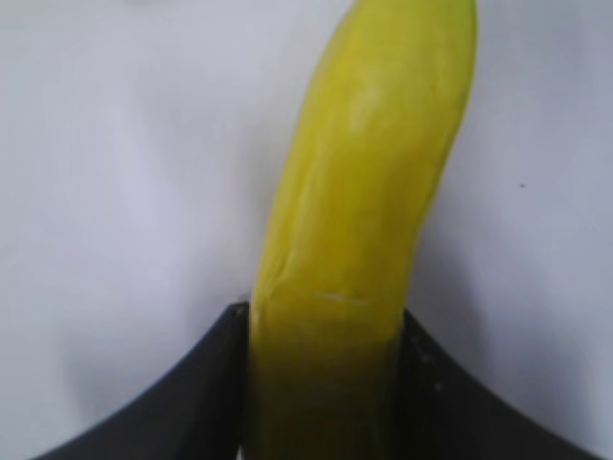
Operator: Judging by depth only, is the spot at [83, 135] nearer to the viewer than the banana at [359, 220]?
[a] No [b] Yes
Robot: [a]
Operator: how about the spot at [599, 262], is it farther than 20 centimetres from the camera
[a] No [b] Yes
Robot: [a]
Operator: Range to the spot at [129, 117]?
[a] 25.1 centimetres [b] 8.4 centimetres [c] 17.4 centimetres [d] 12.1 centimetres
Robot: [d]
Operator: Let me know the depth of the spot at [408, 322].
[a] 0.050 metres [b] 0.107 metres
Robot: [b]
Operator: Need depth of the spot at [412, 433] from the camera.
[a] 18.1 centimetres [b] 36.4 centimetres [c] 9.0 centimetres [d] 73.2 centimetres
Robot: [c]
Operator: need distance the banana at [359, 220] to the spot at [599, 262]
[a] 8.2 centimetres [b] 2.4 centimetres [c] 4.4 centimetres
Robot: [a]
